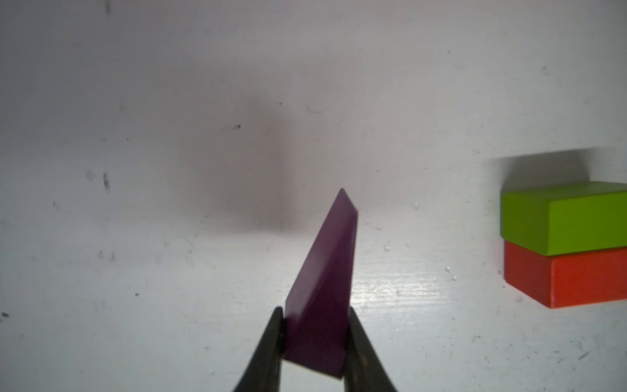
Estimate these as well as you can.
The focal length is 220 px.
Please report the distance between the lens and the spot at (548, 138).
About 5.4 inches.
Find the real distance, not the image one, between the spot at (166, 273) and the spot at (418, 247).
About 6.6 inches.
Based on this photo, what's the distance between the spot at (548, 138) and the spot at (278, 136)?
About 6.6 inches.
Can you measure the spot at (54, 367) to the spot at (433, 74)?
About 12.2 inches.
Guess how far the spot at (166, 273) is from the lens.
About 5.7 inches.
